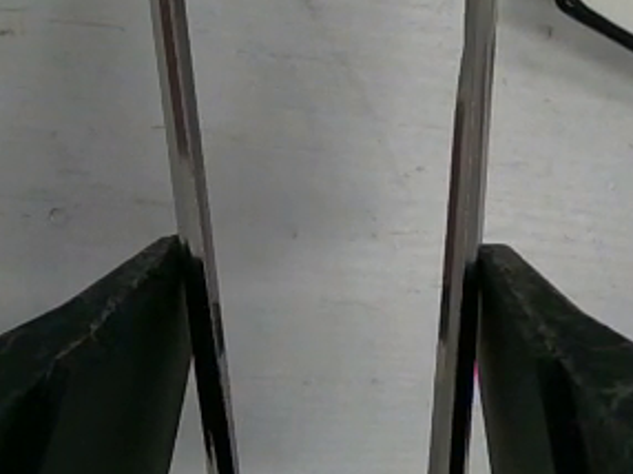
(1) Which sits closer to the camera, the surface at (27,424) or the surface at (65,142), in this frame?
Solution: surface at (27,424)
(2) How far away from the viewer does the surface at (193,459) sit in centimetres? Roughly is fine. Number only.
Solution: 23
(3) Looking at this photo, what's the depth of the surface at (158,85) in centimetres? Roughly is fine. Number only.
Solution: 20
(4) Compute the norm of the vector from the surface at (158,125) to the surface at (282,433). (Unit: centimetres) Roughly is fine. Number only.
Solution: 9
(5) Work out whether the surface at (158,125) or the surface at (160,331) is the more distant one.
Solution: surface at (158,125)
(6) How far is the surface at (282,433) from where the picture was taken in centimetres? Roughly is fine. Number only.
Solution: 23
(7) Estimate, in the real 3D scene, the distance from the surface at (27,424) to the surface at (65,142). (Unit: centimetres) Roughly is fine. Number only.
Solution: 13
